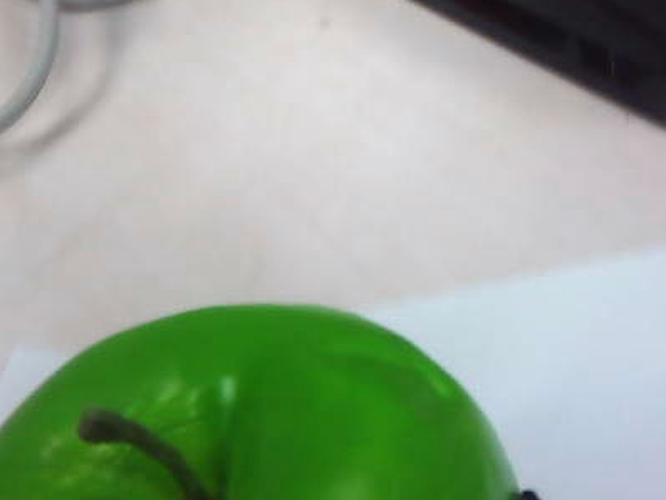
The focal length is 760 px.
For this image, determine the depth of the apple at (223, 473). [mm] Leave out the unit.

93

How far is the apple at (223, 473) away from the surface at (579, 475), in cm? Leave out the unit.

15.8

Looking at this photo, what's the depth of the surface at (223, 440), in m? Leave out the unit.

0.096

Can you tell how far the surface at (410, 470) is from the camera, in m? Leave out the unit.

0.086

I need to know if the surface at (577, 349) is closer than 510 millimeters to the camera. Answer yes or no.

Yes

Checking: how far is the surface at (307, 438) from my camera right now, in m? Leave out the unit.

0.089

